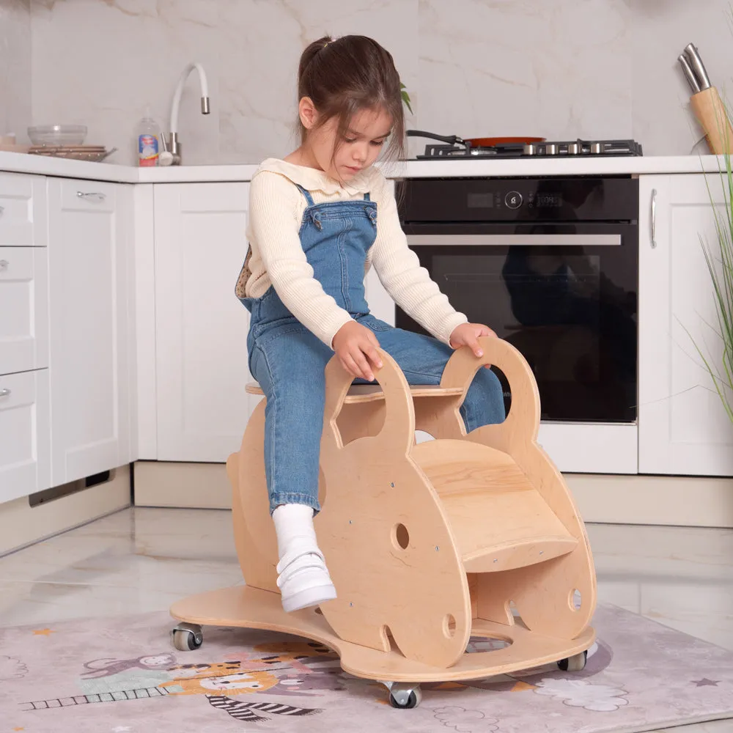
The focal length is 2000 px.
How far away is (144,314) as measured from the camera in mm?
5516

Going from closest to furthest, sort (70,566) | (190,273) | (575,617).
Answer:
1. (575,617)
2. (70,566)
3. (190,273)

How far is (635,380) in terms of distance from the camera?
16.6 feet

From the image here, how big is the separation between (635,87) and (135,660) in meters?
3.22

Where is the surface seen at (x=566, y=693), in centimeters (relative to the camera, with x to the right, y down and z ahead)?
(29, 48, 292)

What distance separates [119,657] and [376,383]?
637 mm

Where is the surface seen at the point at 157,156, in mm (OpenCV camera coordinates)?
(-624, -629, 5977)

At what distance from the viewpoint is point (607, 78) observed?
5973 millimetres

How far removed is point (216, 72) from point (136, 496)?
148 cm

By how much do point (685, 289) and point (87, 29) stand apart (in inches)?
96.5

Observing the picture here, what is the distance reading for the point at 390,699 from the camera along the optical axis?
2.85 meters

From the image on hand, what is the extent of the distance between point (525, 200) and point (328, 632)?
2194 mm

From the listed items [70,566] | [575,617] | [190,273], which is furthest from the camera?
[190,273]

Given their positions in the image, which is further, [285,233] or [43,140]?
[43,140]

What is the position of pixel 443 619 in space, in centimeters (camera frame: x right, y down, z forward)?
(11, 35, 274)

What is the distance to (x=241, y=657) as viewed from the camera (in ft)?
10.8

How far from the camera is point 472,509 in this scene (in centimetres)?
290

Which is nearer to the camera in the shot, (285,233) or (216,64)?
(285,233)

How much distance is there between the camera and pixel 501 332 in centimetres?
519

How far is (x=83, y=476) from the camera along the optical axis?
5060 mm

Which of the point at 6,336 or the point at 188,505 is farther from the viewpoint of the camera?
the point at 188,505

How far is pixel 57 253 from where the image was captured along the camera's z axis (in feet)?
16.0

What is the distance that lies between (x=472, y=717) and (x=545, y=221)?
2.51 m
